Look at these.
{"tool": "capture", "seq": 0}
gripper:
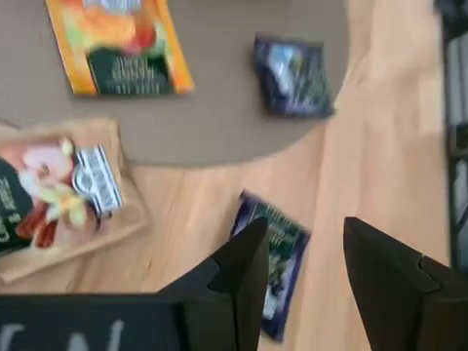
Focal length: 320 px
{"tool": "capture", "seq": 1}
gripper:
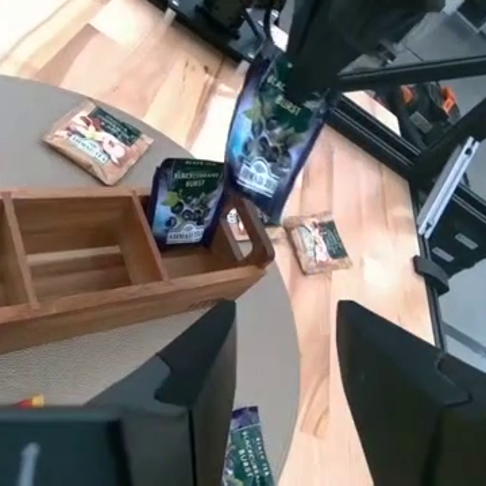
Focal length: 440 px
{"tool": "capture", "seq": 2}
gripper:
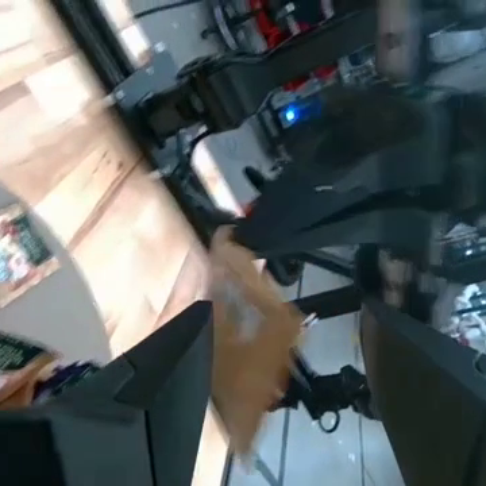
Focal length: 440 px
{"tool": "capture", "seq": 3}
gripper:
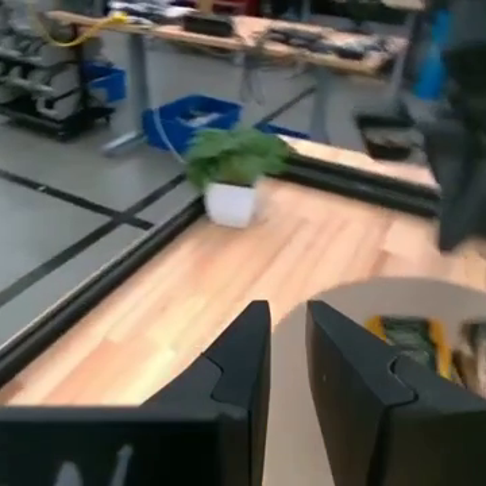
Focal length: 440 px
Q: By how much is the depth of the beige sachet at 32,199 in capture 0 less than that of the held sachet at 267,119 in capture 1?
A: 7.0 cm.
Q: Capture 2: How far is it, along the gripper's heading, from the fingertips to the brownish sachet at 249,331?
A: 3.4 cm.
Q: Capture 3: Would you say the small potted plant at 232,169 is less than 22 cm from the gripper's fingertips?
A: No.
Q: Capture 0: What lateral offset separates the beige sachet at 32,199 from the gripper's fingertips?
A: Left 12.2 cm.
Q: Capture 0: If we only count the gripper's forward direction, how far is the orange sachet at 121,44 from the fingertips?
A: 9.7 cm.
